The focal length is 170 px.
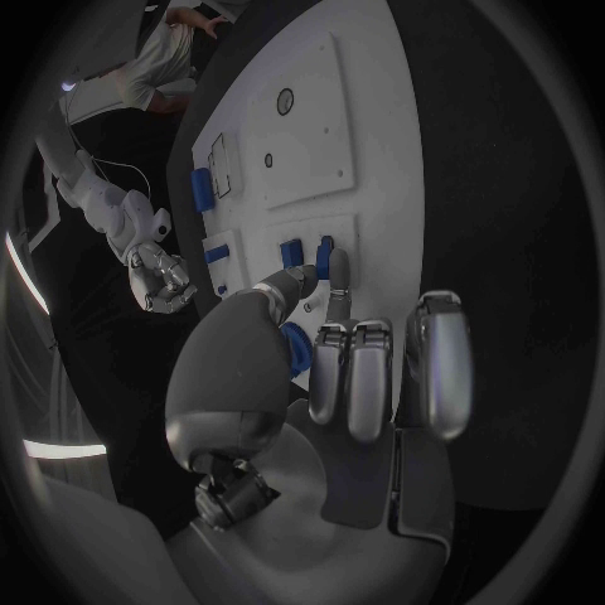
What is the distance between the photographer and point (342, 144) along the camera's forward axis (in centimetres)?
10.8

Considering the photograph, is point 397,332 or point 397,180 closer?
point 397,180

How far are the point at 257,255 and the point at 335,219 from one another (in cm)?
13.1

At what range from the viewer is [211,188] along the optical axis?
0.254 m

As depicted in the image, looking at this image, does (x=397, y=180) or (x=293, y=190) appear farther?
(x=293, y=190)

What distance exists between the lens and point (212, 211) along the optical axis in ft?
0.931

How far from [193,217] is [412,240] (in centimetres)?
49.3

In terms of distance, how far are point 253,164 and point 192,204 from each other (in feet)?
1.033

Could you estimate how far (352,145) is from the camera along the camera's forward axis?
10.7 cm

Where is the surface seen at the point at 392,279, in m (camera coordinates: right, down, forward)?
(0.070, -0.016, 0.129)

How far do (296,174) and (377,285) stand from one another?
108mm

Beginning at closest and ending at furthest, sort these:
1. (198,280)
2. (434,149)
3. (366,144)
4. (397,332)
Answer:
(434,149), (366,144), (397,332), (198,280)

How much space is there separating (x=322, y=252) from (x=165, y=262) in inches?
11.71

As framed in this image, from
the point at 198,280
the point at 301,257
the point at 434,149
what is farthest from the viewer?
the point at 198,280

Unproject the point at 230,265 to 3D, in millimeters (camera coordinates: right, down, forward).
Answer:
(-126, -51, 269)

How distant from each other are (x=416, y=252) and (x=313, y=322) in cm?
12.7

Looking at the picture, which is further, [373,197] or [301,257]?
[301,257]

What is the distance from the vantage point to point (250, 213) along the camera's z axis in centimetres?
21.3

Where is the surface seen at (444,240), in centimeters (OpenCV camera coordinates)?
(9.8, -3.6, 9.5)

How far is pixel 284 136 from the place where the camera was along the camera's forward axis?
13.5 centimetres

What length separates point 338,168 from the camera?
0.385ft

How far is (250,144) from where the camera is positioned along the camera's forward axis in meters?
0.170

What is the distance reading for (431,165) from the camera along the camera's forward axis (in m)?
0.083
